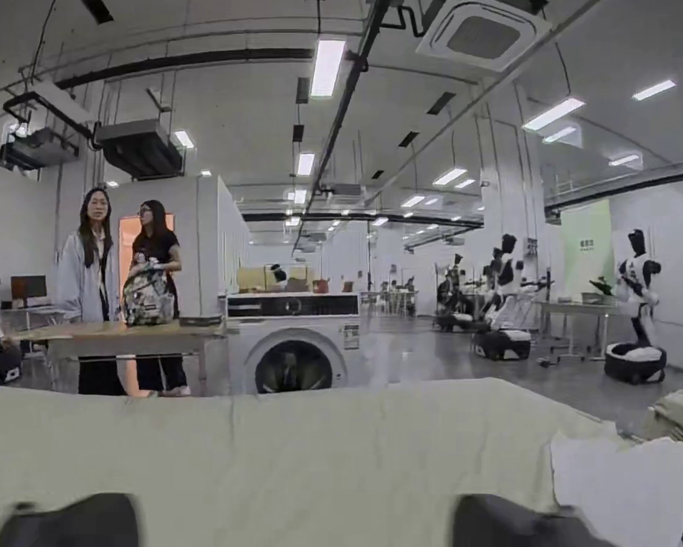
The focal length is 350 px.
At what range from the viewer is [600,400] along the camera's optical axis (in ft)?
8.092

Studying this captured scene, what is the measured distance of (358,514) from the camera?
1.282ft

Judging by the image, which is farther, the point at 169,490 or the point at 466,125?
the point at 466,125

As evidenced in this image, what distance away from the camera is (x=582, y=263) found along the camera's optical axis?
443.2cm

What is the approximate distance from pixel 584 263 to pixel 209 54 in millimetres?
5570

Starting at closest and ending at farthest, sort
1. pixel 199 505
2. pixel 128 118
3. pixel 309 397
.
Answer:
pixel 199 505 → pixel 309 397 → pixel 128 118

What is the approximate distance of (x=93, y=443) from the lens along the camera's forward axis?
20.65 inches

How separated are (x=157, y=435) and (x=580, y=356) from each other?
16.231 feet

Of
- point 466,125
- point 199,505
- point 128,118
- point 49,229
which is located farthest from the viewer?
point 466,125

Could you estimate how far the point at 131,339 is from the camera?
1188 millimetres

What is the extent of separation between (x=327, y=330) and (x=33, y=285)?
536.1 centimetres

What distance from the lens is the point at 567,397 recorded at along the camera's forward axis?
2590mm

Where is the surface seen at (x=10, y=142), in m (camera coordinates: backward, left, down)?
(-3.759, 5.138, -2.468)

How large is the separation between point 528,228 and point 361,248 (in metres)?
3.579

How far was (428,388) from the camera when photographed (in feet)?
3.199

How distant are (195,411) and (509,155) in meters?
7.393

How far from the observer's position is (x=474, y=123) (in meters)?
7.038

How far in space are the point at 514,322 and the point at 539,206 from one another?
334.5 centimetres

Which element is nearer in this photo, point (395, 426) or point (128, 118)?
point (395, 426)

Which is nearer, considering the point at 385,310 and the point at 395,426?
the point at 395,426

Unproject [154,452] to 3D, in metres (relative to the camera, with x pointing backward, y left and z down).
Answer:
(-0.529, 0.345, 0.325)

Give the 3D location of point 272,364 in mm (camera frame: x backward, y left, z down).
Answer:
(-1553, 317, 416)

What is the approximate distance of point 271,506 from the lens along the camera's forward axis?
0.400 m
